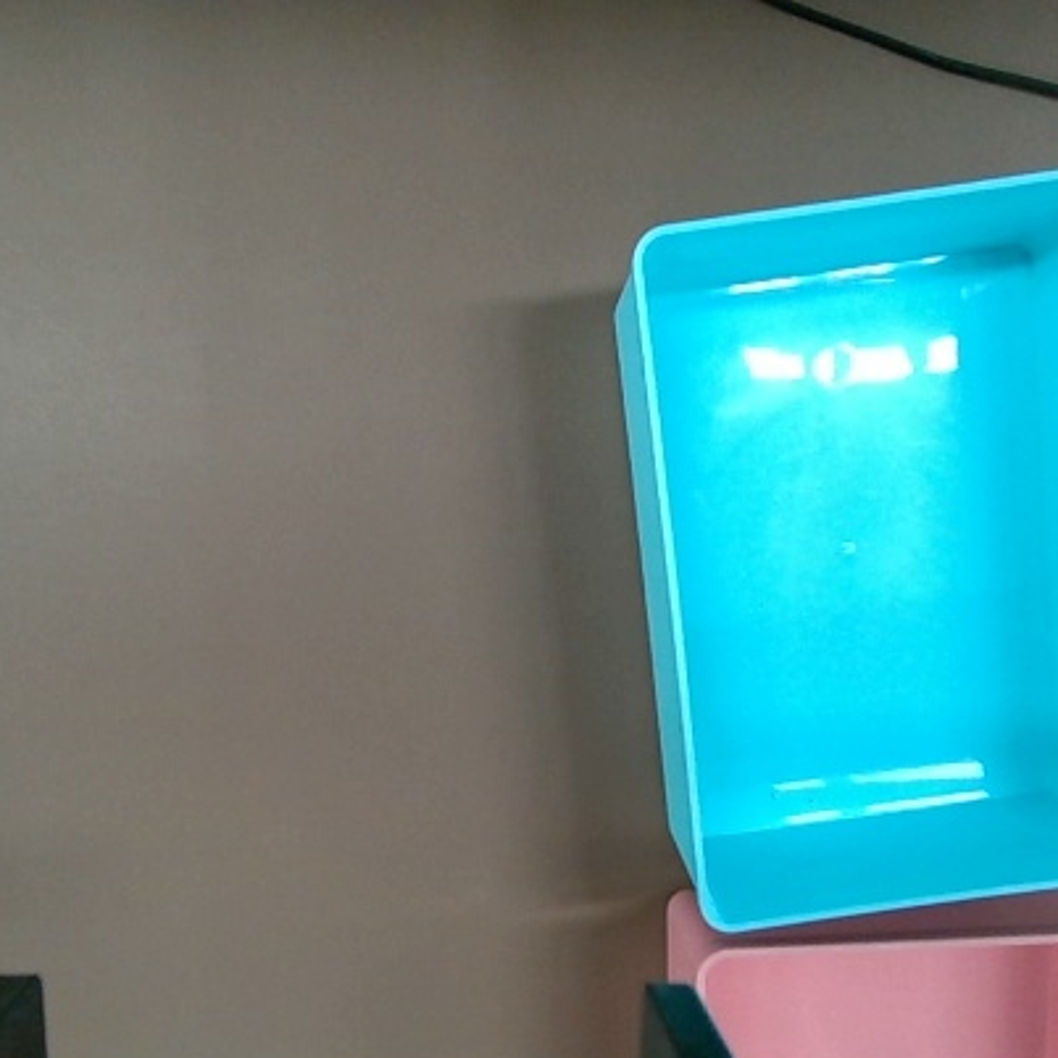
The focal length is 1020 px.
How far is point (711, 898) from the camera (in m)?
0.474
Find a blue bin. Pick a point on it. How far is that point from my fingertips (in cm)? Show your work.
Where the fingertips would meet: pixel (352, 1006), depth ≈ 16.4 cm
Blue bin: pixel (656, 582), depth ≈ 49.1 cm
Forward = object depth - fingertip depth = 49.1 - 16.4 = 32.7 cm
Right of the fingertips ≈ 12.5 cm
Down from the fingertips ≈ -8.5 cm
Distance = sqrt(forward^2 + right^2 + down^2) = sqrt(32.7^2 + 12.5^2 + (-8.5)^2) = 36.0 cm
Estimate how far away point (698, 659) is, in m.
0.555
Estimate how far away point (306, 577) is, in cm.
55.0
